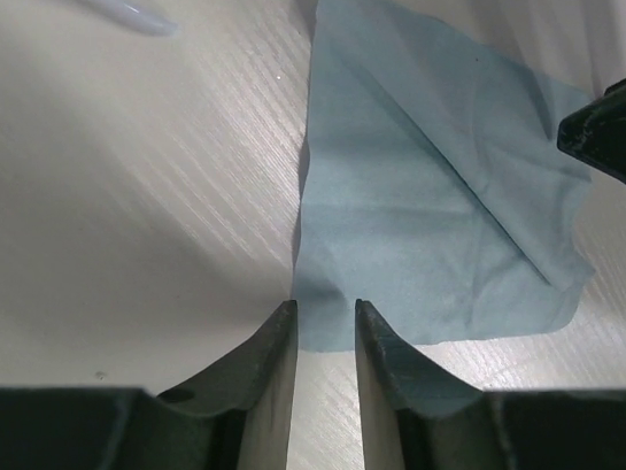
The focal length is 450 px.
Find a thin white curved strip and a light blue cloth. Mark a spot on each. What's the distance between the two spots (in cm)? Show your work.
Thin white curved strip: pixel (140, 18), depth ≈ 11.6 cm
Light blue cloth: pixel (442, 195), depth ≈ 16.1 cm
Offset across the image ≈ 9.8 cm
Depth offset = 16.1 - 11.6 = 4.5 cm
Total distance = sqrt(offset across the image^2 + depth offset^2) = sqrt(9.8^2 + 4.5^2) = 10.8 cm
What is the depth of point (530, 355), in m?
0.20
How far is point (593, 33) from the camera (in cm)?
16.6
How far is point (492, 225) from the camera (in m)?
0.17
